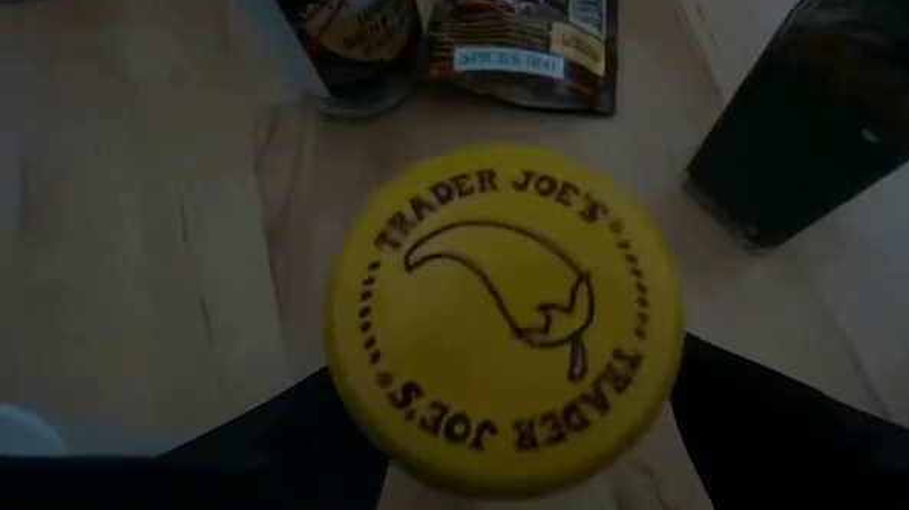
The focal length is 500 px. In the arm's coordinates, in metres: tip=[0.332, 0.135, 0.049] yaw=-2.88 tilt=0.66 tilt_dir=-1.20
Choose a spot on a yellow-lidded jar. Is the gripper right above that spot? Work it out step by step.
Yellow-lidded jar: at (506, 316)
Spot straight below the gripper: (542, 349)
Gap right in the image: about -0.005 m
Gap up in the image: about -0.002 m
Image right, in the arm's axes = (cos(yaw), sin(yaw)) = (cos(-2.88), sin(-2.88)) = (-0.966, -0.259)
Image up, in the arm's axes = (-sin(yaw), cos(yaw)) = (0.259, -0.966)
Move = gap right * image right + gap up * image up = -0.005 * (-0.966, -0.259) + (-0.002) * (0.259, -0.966) = (0.004, 0.003) m
Target = tip + move = (0.332, 0.135) + (0.004, 0.003) = (0.336, 0.138) m
Distance to move = sqrt(0.004^2 + 0.003^2) = 0.005 m
Lined up (within 0.02 m)? 0.005 < 0.02, so yes
